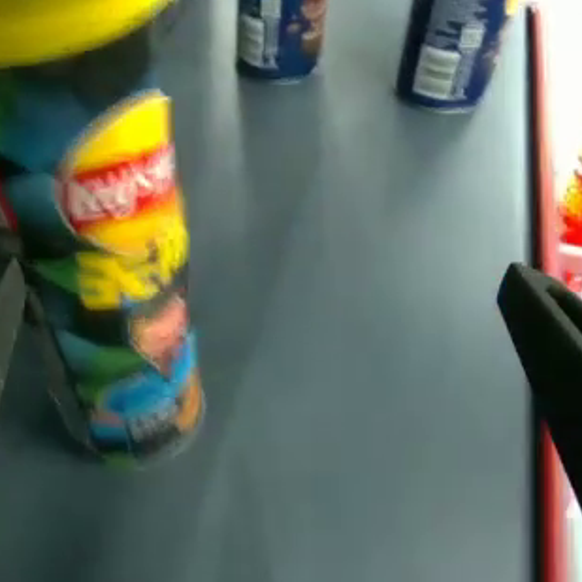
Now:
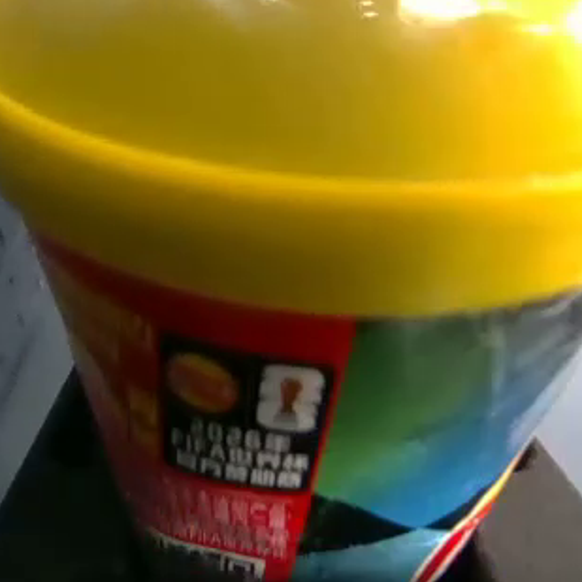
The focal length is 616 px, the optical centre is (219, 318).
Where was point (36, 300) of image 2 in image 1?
hidden
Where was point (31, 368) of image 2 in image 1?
hidden
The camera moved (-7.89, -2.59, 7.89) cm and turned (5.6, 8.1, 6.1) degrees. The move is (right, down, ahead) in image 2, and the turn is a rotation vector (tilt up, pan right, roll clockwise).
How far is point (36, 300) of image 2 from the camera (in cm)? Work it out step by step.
In image 1: hidden, so can't triangulate
Estimated depth ≈ 28.7 cm
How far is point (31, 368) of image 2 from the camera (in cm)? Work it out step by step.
In image 1: hidden, so can't triangulate
Estimated depth ≈ 27.4 cm
